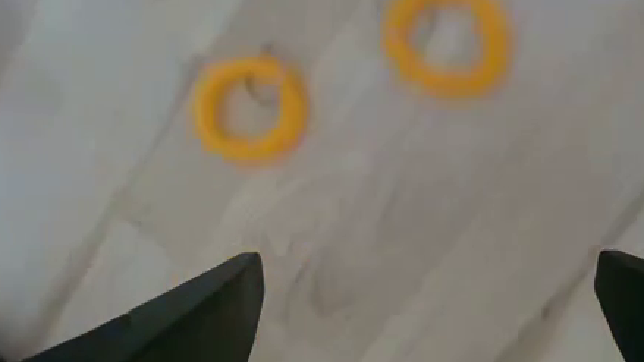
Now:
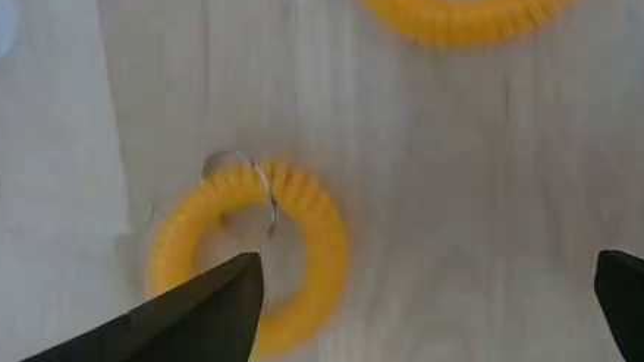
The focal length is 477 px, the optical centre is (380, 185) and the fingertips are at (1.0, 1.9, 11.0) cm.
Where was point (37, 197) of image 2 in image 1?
[176, 6]
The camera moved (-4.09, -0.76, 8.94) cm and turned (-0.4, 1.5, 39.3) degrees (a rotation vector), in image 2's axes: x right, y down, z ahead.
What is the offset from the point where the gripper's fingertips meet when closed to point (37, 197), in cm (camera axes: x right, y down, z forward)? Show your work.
In image 1: (176, 6)
Lens distortion: small
With the camera's turn undone = (176, 6) rotated by (0.4, -1.5, -39.3) degrees = (92, 177)
Parallax in x = 92 − 37 = 55 px
Pixels from centre = 92 − 380 = -288 px
Depth = (focal length × move right − pixels from centre × move ahead) / parallax = (477 × (-4.09) − (-288) × 8.94) / 55 = (-1950.93 − (-2574.72)) / 55 = 623.79 / 55 = 11.3 cm
Right of the camera ≈ -8.3 cm
Down from the camera ≈ 0.3 cm
Offset = (right, down, depth) − fingertips = (-8.3, 0.3, 11.3) − (1.0, 1.9, 11.0) = (-9.3, -1.6, 0.3) cm
Between the fingers? no
